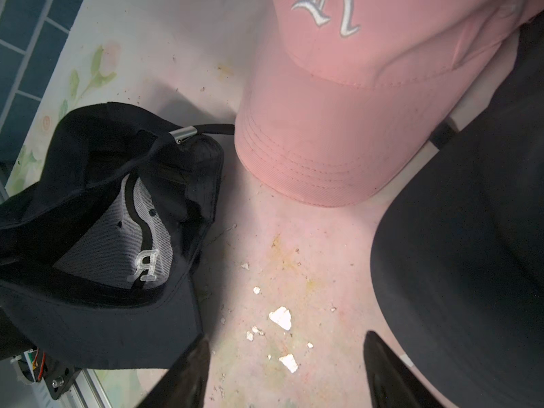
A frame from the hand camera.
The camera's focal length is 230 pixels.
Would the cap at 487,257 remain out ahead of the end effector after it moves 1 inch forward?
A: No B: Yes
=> B
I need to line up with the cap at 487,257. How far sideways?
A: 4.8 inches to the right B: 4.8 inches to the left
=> A
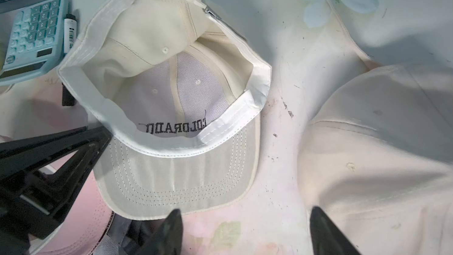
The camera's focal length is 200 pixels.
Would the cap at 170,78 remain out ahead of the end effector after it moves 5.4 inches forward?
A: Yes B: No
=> A
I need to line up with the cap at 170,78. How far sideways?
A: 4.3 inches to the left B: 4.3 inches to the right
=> A
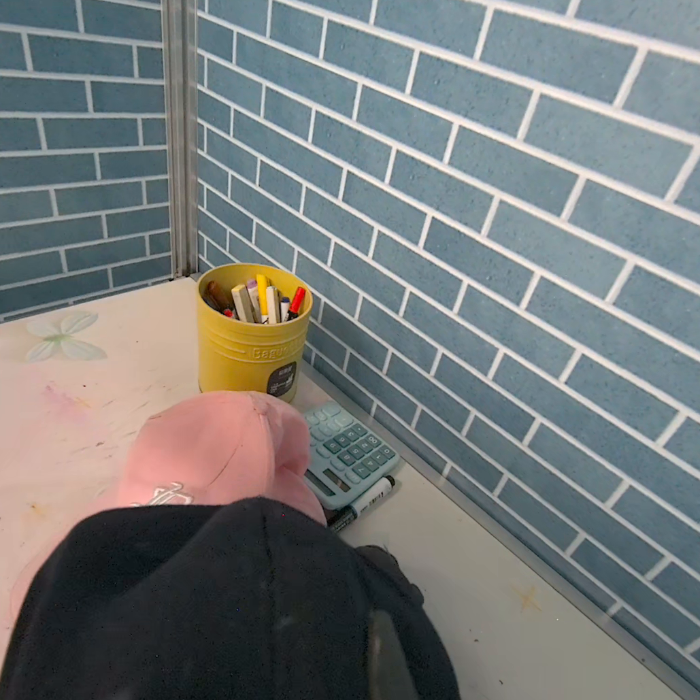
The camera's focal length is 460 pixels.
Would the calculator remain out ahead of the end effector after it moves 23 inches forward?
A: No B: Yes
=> A
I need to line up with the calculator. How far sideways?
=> 0.1 inches to the left
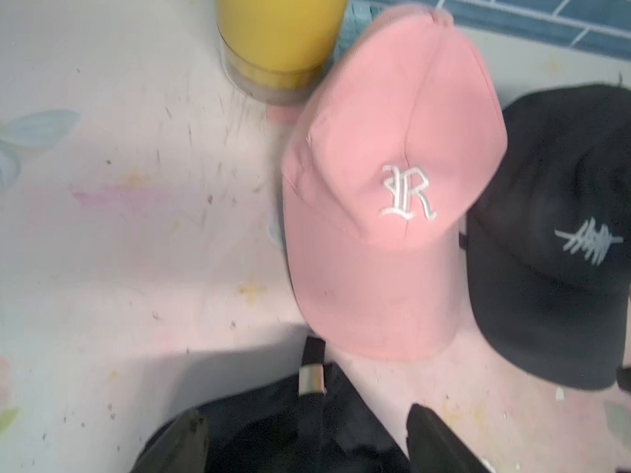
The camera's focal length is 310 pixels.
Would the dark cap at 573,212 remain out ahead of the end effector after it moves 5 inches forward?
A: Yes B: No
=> A
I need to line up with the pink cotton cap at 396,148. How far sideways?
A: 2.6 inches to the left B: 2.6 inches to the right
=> B
